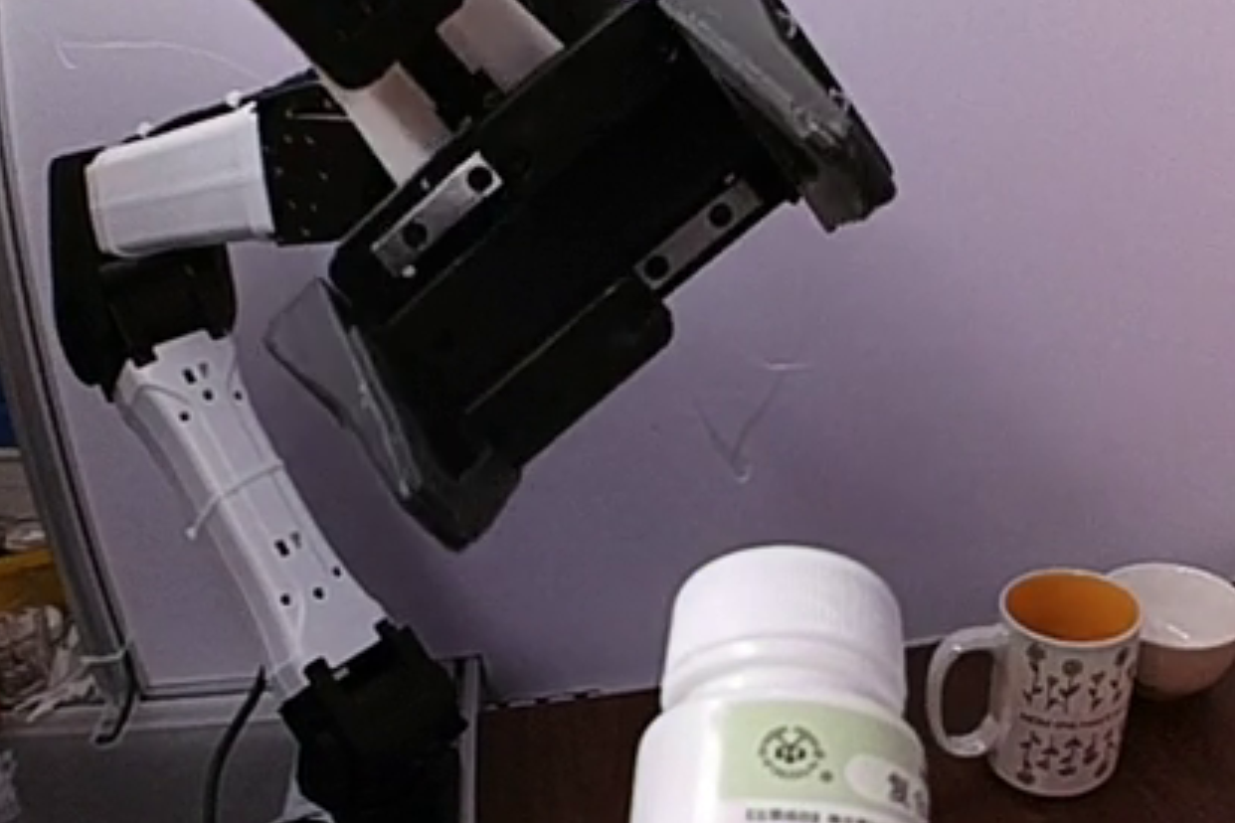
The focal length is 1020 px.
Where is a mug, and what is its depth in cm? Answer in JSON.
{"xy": [1039, 735], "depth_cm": 56.7}
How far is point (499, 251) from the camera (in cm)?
21.8
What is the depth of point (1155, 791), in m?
0.585
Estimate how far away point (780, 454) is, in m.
0.742
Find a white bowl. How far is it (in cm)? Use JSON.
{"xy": [1200, 618], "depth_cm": 67.1}
